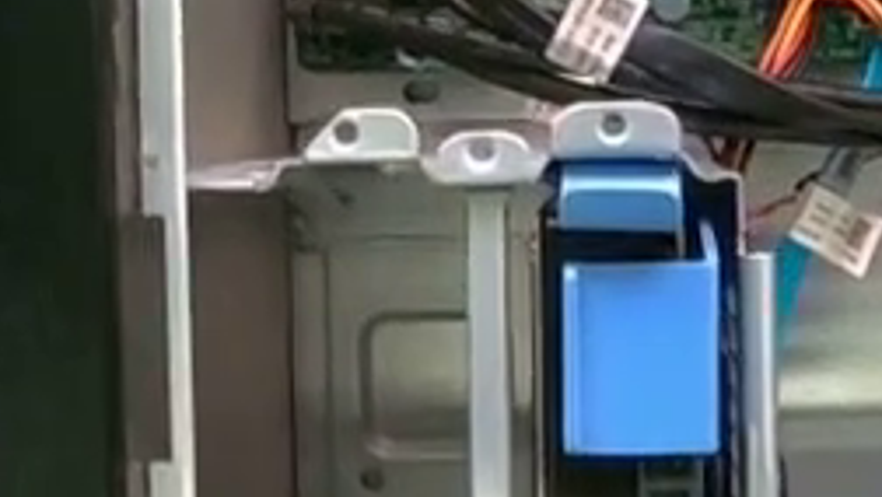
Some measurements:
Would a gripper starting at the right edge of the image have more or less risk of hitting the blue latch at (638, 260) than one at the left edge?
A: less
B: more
B
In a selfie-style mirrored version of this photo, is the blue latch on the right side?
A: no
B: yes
A
